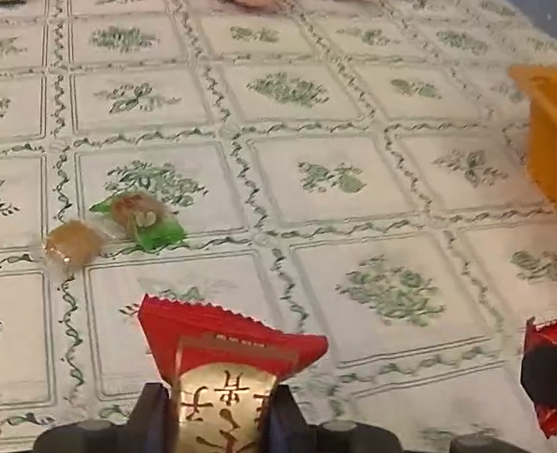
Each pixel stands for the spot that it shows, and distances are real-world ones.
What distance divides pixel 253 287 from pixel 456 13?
17.32 inches

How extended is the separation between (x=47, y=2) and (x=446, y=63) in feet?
1.117

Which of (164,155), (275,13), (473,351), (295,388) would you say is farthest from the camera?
(275,13)

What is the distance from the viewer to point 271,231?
0.323 m

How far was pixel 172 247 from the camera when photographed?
11.97 inches

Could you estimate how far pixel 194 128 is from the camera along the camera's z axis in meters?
0.375

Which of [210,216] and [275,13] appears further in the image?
[275,13]

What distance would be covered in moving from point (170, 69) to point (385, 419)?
28.3 centimetres

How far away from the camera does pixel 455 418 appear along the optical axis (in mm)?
256

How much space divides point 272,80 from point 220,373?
1.043 feet

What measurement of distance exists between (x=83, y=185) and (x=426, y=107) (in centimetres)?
24.7

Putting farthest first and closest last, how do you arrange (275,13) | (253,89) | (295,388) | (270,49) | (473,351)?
(275,13)
(270,49)
(253,89)
(473,351)
(295,388)

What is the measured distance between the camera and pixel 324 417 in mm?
248

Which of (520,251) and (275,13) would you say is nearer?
(520,251)

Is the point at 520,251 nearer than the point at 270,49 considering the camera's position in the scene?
Yes

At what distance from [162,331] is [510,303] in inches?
8.57

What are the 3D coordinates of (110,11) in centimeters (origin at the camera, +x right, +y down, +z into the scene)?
(-13.7, -18.0, 48.8)

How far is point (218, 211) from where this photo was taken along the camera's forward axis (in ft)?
1.076

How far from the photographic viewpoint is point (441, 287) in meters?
0.312

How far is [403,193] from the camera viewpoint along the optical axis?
0.364 meters

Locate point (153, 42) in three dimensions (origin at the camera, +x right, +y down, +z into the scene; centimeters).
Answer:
(-9.2, -13.9, 45.2)

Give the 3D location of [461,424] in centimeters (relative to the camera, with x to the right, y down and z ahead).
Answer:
(8.0, 8.4, 25.4)

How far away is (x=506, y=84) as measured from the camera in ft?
1.618
